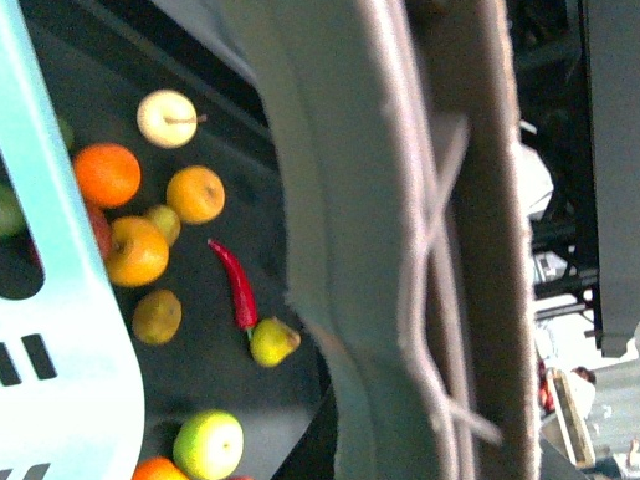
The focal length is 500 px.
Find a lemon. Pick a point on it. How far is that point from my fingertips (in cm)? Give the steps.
Where the fingertips would meet: at (399, 325), depth ≈ 10.2 cm
Lemon: at (160, 223), depth ≈ 58.6 cm
Forward = object depth - fingertip depth = 58.6 - 10.2 = 48.4 cm
Right of the fingertips ≈ -24.0 cm
Down from the fingertips ≈ -1.9 cm
Straight-line distance = √(forward² + right² + down²) = √(48.4² + (-24.0)² + (-1.9)²) = 54.1 cm
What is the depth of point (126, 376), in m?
0.21
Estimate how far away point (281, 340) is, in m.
0.73
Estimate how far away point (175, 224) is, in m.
0.62
